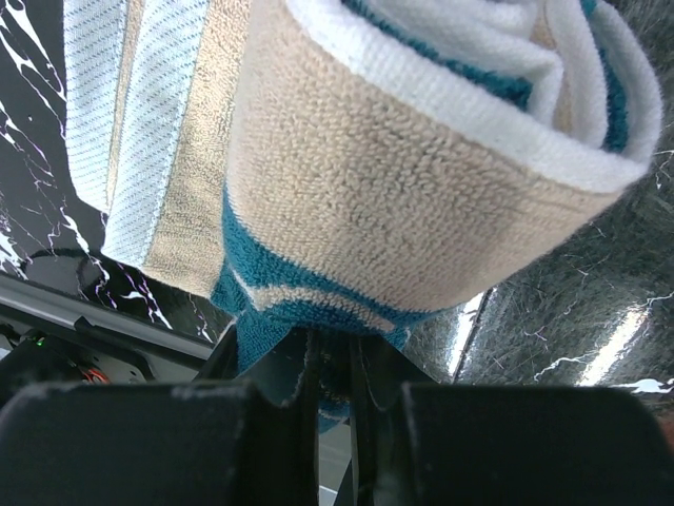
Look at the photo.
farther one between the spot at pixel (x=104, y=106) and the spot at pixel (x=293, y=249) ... The spot at pixel (x=104, y=106)
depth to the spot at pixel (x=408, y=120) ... 7.6 centimetres
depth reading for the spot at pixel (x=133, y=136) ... 17.0 centimetres
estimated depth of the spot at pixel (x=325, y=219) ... 9.3 centimetres
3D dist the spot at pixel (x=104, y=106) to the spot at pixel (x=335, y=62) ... 14.3 centimetres
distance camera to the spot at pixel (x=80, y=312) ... 32.6 centimetres
